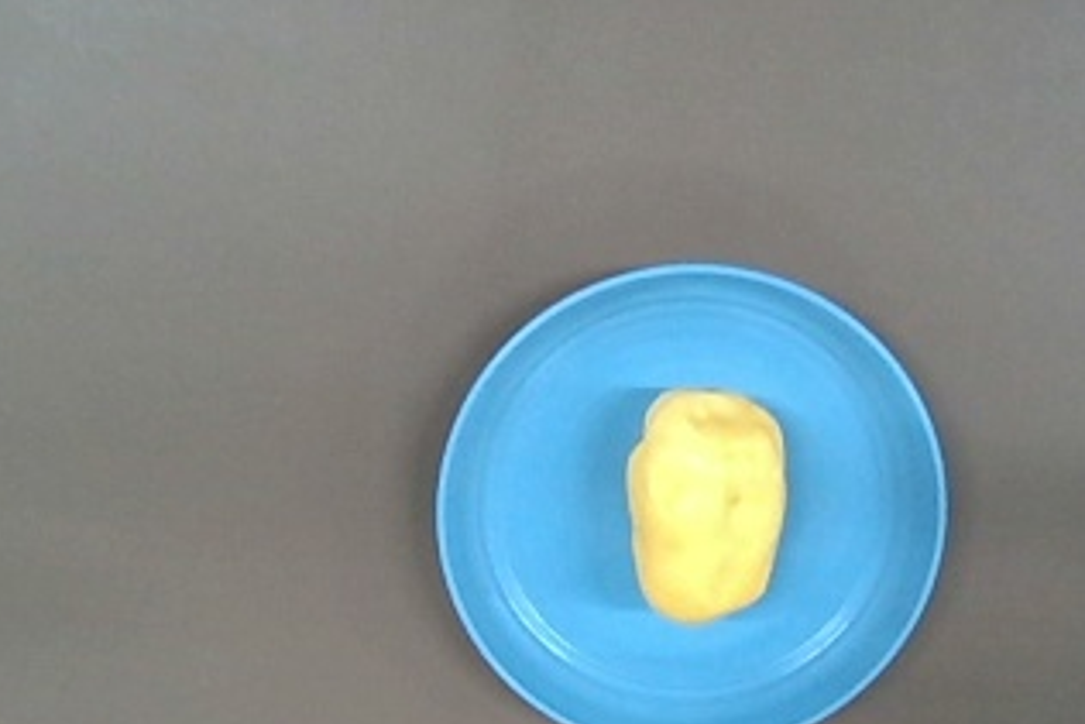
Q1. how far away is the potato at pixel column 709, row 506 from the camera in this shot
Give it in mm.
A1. 481 mm

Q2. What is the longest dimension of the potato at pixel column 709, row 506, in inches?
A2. 3.3 in

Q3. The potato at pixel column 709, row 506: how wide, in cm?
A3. 5.7 cm

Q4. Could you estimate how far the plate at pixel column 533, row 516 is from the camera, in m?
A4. 0.531 m

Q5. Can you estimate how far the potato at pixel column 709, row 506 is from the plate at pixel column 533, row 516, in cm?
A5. 8.3 cm

